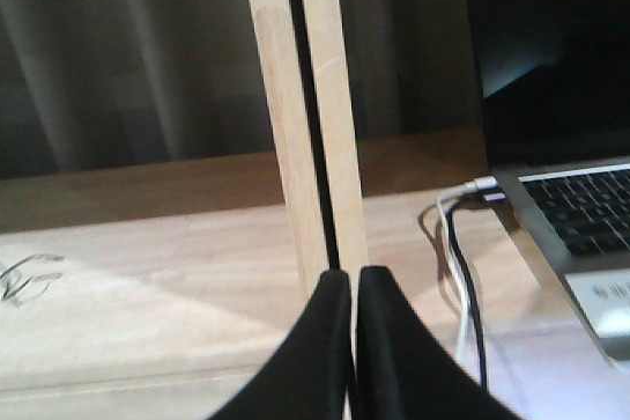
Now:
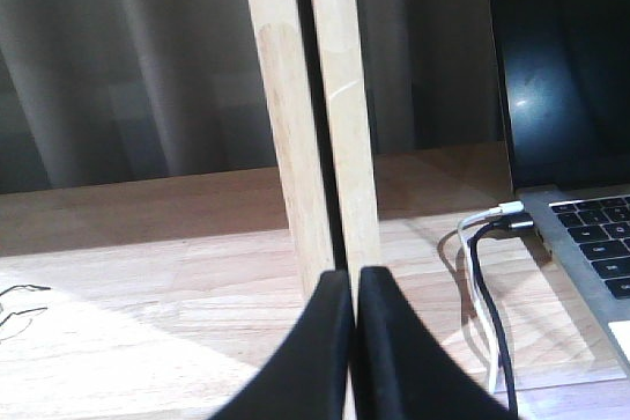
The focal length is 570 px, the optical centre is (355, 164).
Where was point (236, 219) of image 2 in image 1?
[233, 197]
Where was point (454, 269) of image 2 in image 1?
[433, 236]
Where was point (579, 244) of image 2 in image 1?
[544, 213]
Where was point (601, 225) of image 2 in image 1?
[565, 196]
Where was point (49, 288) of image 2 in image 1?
[63, 258]
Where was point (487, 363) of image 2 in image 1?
[458, 313]
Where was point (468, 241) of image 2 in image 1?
[445, 212]
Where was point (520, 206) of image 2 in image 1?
[493, 181]
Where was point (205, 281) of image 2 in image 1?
[206, 250]
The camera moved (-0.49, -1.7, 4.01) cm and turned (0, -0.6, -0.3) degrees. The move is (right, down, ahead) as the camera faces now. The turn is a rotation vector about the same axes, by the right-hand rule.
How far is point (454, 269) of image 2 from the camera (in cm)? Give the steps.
Same point in image 1: (433, 236)
Lens distortion: small
Without the rotation = (433, 236) rotated by (0, 0.6, 0.3) degrees = (439, 237)
Disparity in y = 237 - 269 = -32 px
Pixels from centre = 237 - 164 = 73 px
Depth = (focal length * move down - pixels from centre * move ahead) / disparity = (570 * (-1.7) - 73 * 4.01) / (-32) = (-969 - 292.73) / (-32) = -1261.73 / (-32) = 39.4 cm
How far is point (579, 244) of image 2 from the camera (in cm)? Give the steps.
Same point in image 1: (544, 213)
Lens distortion: small
Without the rotation = (544, 213) rotated by (0, 0.6, 0.3) degrees = (550, 214)
Disparity in y = 214 - 244 = -30 px
Pixels from centre = 214 - 164 = 50 px
Depth = (focal length * move down - pixels from centre * move ahead) / disparity = (570 * (-1.7) - 50 * 4.01) / (-30) = (-969 - 200.5) / (-30) = -1169.5 / (-30) = 39.0 cm
